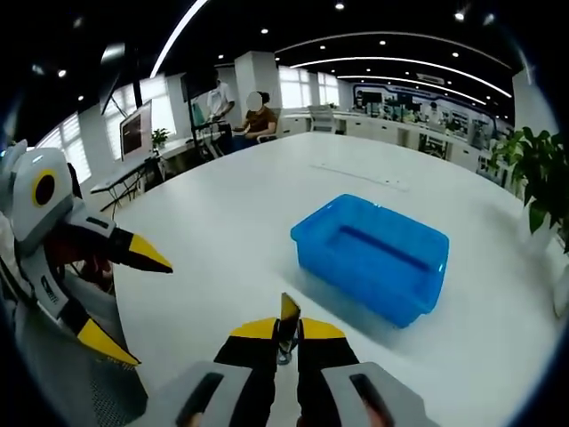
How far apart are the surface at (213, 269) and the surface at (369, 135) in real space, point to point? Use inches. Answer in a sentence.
I get 102.2 inches.
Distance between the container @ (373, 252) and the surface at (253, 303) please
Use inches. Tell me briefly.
roughly 6.6 inches
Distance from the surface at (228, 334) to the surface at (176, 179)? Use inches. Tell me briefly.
Just about 25.0 inches.
